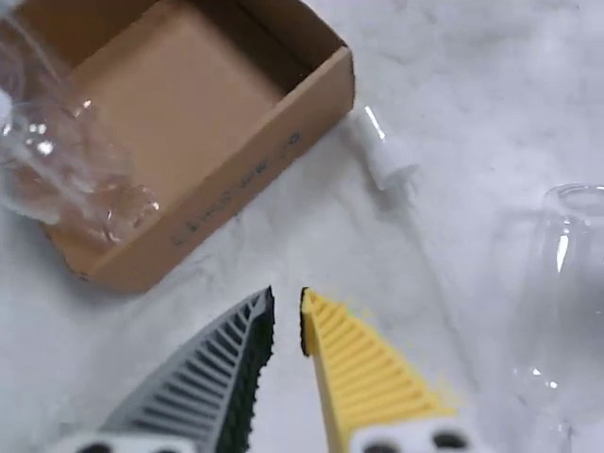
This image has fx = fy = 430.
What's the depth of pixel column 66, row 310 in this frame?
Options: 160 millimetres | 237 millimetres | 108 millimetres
237 millimetres
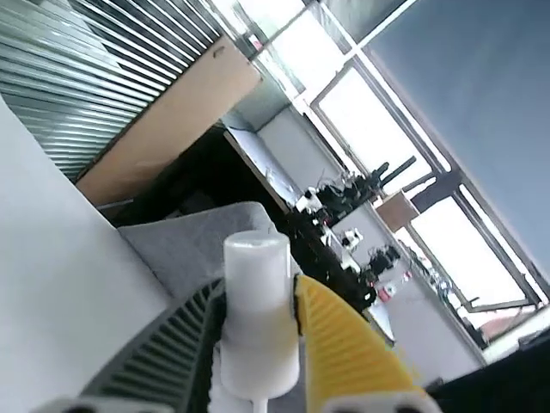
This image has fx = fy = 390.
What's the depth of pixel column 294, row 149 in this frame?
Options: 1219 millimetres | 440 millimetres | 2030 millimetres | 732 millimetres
2030 millimetres
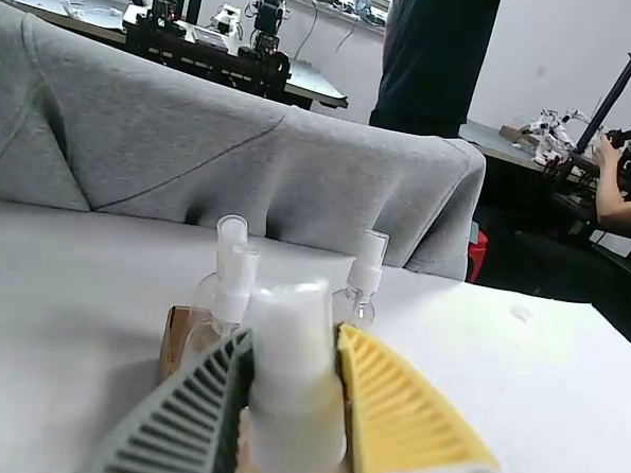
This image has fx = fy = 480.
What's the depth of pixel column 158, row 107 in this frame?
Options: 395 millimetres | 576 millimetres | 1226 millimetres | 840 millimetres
395 millimetres
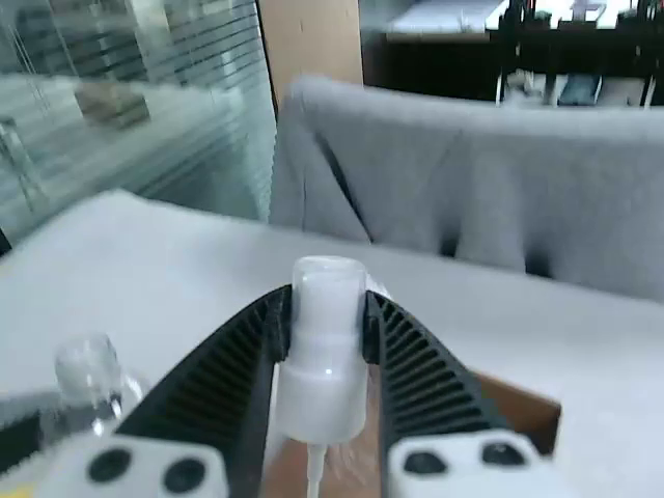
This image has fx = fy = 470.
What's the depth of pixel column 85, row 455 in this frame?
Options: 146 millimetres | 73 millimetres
73 millimetres
